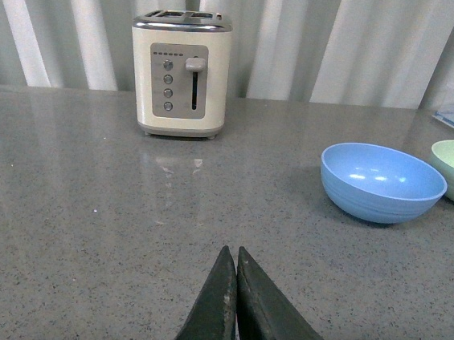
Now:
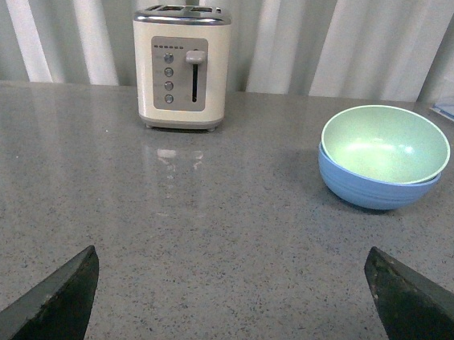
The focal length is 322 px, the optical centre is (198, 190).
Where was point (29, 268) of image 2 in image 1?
[21, 285]
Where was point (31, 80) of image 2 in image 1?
[29, 85]
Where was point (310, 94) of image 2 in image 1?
[311, 100]
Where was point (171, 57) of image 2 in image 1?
[171, 64]
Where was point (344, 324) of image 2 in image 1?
out of view
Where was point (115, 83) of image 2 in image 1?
[114, 88]
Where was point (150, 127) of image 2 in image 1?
[149, 135]
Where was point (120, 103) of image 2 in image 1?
[119, 108]
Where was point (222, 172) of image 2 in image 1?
[222, 182]
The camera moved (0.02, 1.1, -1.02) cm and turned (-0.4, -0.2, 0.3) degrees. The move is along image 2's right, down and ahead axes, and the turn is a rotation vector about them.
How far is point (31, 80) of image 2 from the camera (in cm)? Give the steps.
In image 1: (29, 85)
Lens distortion: small
Without the rotation = (29, 85) rotated by (0.4, 0.2, -0.3) degrees = (29, 84)
Disparity in y = 84 - 80 = 4 px, too small to triangulate
Estimated depth ≈ 81.2 cm
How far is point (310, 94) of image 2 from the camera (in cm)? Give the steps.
In image 1: (311, 100)
Lens distortion: small
Without the rotation = (311, 100) rotated by (0.4, 0.2, -0.3) degrees = (312, 97)
Disparity in y = 97 - 94 = 3 px, too small to triangulate
Estimated depth ≈ 78.8 cm
